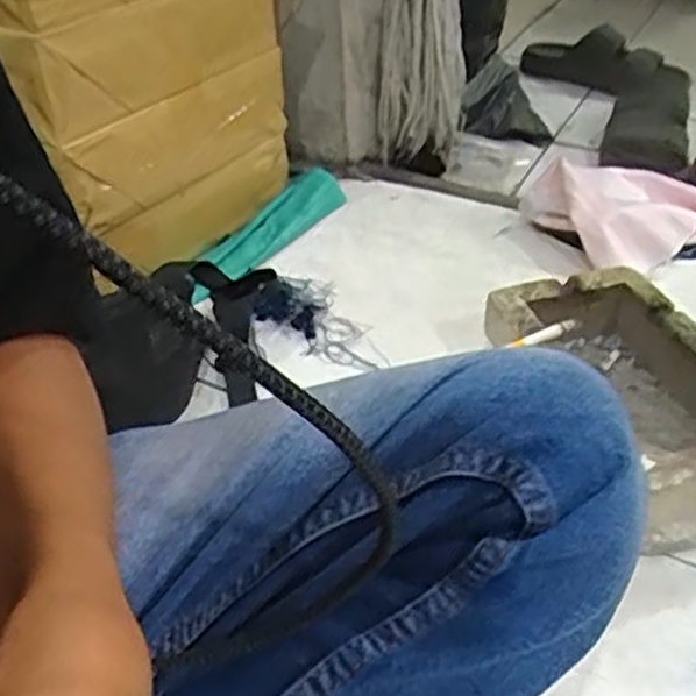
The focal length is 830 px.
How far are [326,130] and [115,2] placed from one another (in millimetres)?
348

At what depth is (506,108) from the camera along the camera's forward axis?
115.5 cm

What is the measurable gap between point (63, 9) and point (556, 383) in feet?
1.550

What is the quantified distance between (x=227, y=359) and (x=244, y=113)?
268 mm

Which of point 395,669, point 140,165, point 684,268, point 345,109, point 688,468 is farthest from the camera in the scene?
point 345,109

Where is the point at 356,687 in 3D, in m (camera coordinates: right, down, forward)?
(0.003, 0.120, 0.295)

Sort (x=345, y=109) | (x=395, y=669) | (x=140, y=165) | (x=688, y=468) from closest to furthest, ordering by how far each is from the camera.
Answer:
1. (x=395, y=669)
2. (x=688, y=468)
3. (x=140, y=165)
4. (x=345, y=109)

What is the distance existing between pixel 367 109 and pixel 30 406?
0.746 meters

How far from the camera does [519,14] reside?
1552 millimetres

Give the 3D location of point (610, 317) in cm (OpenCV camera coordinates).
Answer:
(20.4, -2.4, 65.4)

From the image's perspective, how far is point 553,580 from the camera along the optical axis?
0.307 meters

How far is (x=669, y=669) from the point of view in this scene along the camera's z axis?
1.611 feet

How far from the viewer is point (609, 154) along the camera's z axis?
45.20 inches

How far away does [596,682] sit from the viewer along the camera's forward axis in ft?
1.605

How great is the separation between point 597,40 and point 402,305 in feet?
3.181

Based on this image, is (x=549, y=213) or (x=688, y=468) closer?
(x=688, y=468)

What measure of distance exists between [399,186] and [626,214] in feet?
0.833

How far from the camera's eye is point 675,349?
61.1cm

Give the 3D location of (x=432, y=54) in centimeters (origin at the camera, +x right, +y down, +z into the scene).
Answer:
(9.6, -33.4, 94.4)

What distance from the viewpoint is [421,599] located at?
0.994 ft

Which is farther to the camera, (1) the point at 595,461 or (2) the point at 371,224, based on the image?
(2) the point at 371,224

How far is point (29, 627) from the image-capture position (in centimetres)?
19.0
